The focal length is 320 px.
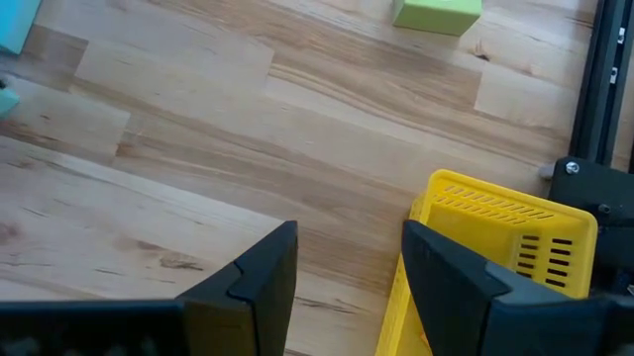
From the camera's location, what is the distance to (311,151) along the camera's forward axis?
0.255m

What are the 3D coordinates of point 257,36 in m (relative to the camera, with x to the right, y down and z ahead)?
(-0.054, -0.117, 0.261)

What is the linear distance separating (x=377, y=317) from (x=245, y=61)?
0.228m

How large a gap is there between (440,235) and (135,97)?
252 millimetres

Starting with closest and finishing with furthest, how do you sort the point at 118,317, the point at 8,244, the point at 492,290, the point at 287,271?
the point at 118,317 → the point at 492,290 → the point at 287,271 → the point at 8,244

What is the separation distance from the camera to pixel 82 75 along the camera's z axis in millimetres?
246

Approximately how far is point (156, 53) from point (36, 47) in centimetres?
9.0

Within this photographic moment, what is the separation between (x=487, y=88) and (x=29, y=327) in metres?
0.309

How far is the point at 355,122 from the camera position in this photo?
0.260 meters

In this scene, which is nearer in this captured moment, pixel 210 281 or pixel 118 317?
pixel 118 317

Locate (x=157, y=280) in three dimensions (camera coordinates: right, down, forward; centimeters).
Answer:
(-12.3, 7.5, 23.6)

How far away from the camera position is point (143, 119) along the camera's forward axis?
0.247 metres

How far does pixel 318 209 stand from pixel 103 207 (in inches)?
6.35

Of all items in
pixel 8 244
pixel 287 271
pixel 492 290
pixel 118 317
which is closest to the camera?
pixel 118 317

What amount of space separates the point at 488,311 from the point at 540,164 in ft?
0.864

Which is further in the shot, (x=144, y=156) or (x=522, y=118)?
(x=522, y=118)

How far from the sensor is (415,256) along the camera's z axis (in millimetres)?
91

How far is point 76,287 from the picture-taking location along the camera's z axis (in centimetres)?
23.1

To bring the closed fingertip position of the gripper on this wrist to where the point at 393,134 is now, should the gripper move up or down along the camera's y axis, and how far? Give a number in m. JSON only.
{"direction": "up", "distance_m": 0.054}

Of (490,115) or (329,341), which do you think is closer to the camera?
(329,341)

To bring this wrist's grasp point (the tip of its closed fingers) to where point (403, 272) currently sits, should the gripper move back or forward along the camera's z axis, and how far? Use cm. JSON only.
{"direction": "forward", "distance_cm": 10.9}

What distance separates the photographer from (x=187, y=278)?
0.779ft

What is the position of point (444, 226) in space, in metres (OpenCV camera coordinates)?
(0.096, 0.038, 0.253)

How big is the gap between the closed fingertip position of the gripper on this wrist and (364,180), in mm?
149

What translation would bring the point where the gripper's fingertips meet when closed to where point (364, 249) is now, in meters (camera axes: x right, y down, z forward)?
(0.021, 0.037, 0.141)

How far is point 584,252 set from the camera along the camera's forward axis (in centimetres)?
20.2

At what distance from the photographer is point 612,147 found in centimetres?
25.7
